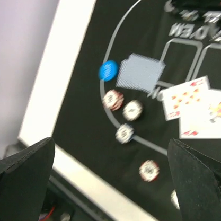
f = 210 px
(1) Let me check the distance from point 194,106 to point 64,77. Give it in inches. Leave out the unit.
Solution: 15.2
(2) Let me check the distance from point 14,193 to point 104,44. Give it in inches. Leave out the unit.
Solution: 19.6
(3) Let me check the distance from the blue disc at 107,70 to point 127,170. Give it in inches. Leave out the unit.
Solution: 9.4
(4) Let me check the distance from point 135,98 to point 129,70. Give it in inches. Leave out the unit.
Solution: 2.8
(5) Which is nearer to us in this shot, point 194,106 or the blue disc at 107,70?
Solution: point 194,106
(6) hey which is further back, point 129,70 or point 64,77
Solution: point 64,77
